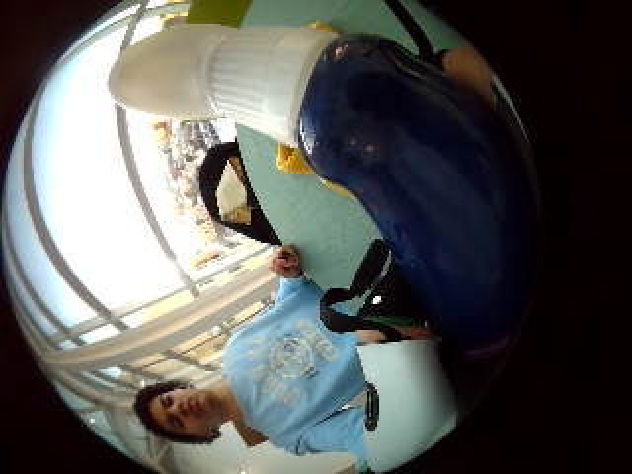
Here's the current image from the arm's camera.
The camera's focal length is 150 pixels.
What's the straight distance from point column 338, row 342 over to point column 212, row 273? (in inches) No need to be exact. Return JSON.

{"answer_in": 67}

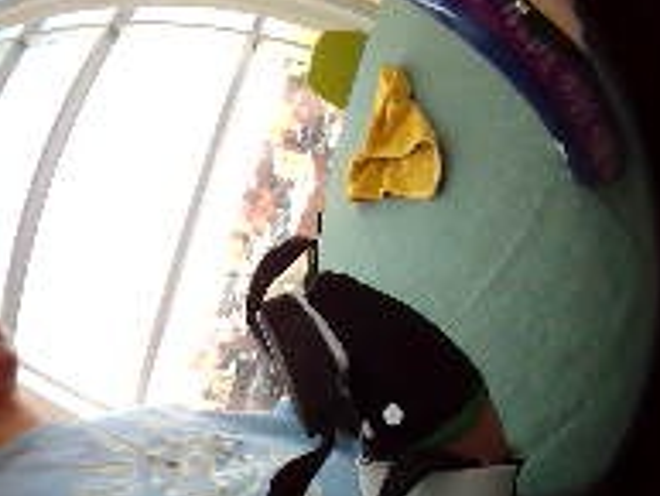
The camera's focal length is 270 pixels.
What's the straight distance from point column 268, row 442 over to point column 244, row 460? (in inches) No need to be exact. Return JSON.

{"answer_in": 2}

